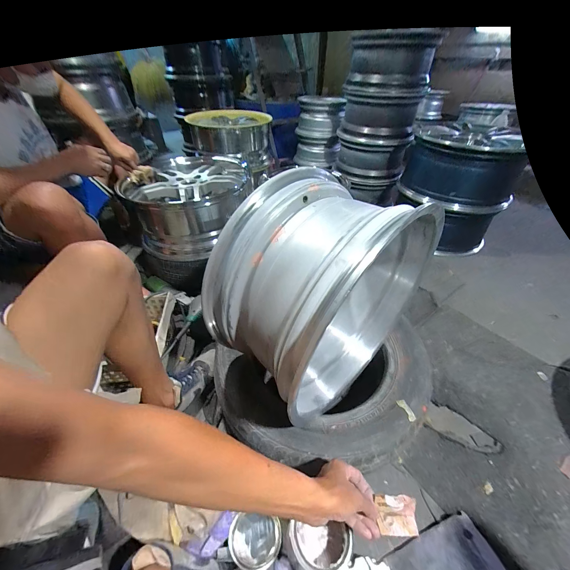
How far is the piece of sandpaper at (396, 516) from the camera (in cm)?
38.5
